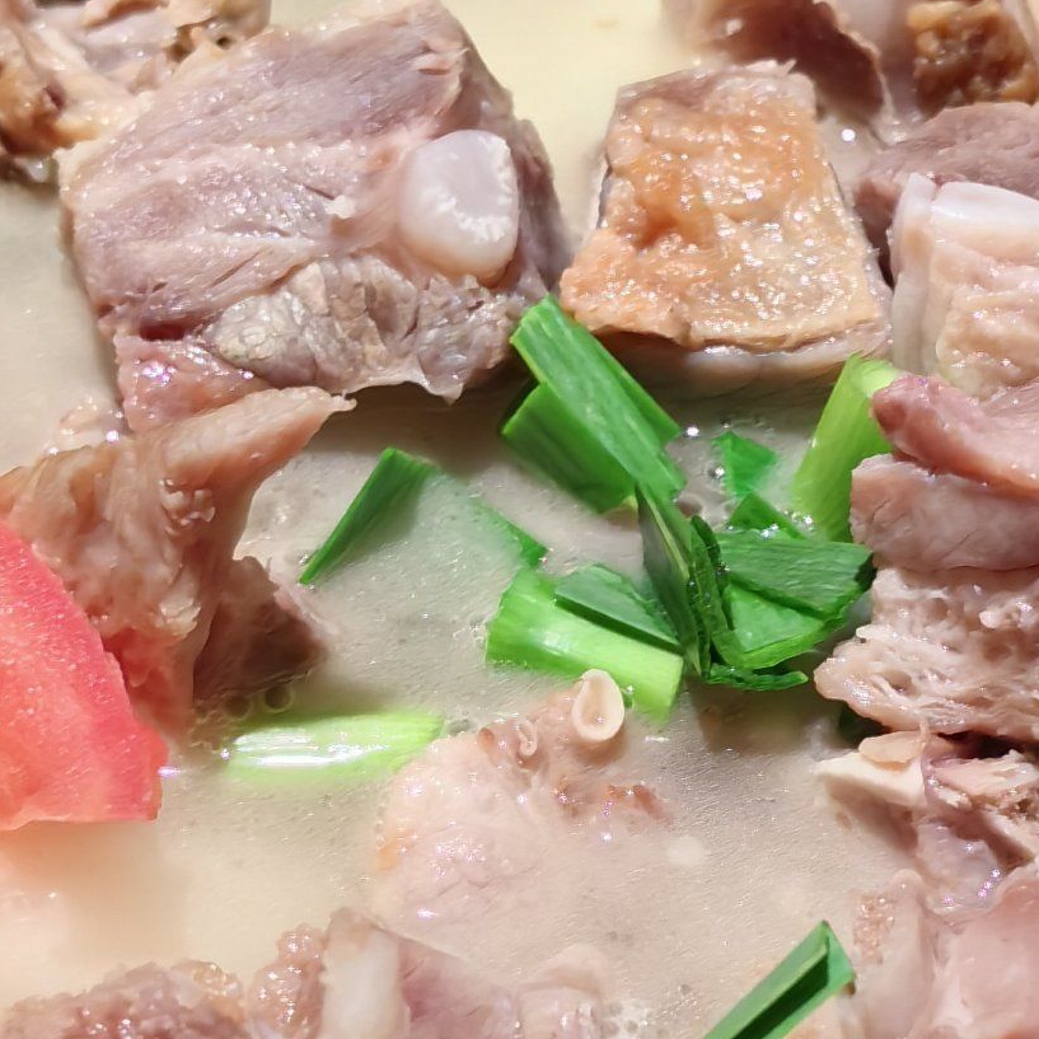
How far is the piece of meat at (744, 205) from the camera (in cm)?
32.8
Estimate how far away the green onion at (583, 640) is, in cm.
27.6
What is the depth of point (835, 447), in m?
0.298
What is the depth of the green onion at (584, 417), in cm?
28.9
